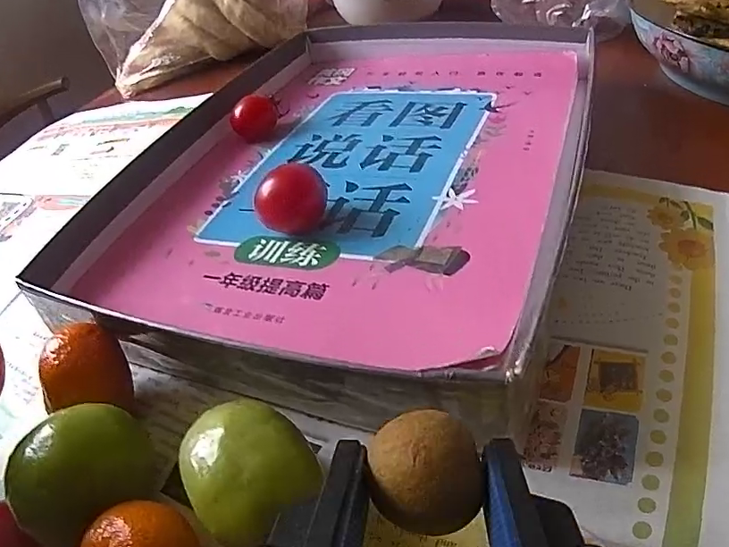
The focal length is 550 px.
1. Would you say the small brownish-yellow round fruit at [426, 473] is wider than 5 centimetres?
no
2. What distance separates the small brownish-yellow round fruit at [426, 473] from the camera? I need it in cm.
10.7 centimetres or so.
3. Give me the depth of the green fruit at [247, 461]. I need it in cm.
The green fruit at [247, 461] sits about 12.9 centimetres away.
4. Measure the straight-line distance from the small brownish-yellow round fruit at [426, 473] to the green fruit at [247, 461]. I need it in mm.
My estimate is 50 millimetres.
